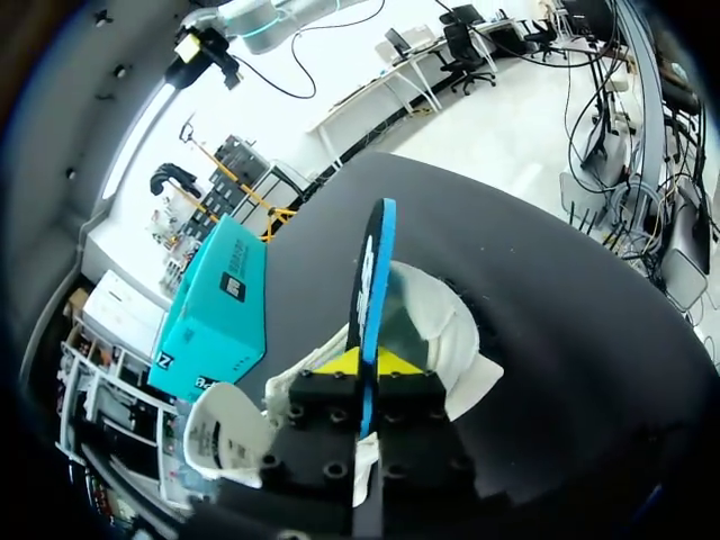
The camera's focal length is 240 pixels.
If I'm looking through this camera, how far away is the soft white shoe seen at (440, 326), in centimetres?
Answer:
10.8cm.
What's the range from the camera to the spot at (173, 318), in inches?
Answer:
18.8in.
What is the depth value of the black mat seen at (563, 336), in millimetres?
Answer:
127mm.
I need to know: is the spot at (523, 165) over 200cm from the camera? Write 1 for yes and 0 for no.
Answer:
0
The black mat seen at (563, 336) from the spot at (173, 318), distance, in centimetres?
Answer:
76.3cm.
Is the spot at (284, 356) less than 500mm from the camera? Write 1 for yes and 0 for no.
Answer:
1
